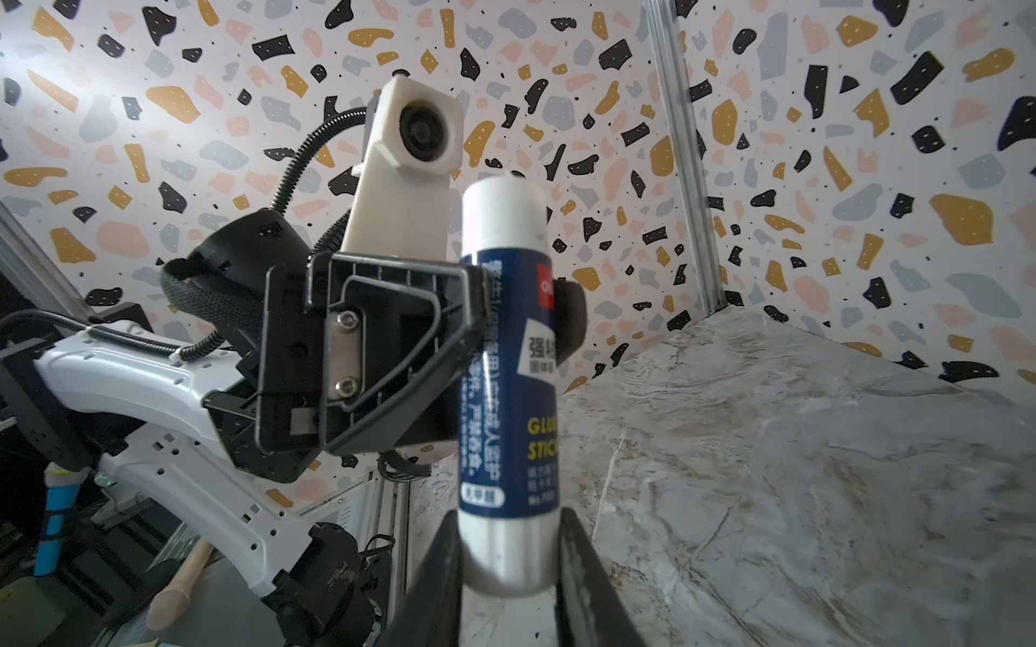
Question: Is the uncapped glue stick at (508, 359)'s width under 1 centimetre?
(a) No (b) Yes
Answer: a

